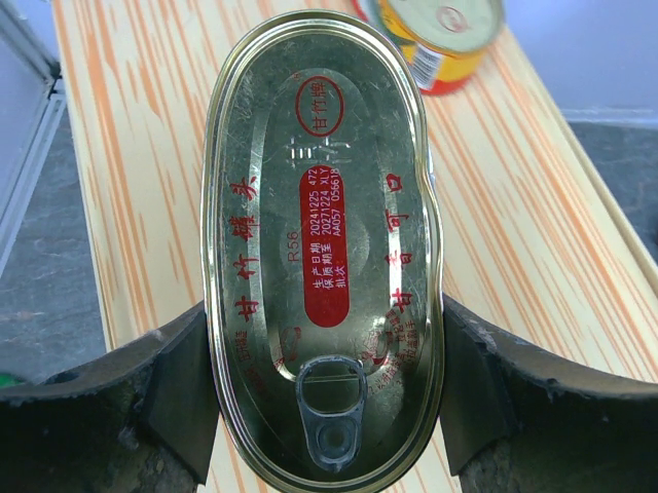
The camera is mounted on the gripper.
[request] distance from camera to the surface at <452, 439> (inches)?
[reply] 4.6 inches
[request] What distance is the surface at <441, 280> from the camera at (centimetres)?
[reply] 12.1 centimetres
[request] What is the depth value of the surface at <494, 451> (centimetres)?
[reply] 8.7 centimetres
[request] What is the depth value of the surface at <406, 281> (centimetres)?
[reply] 11.7 centimetres
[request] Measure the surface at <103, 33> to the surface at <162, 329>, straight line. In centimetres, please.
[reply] 24.7 centimetres
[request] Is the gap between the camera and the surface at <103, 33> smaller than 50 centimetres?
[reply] yes
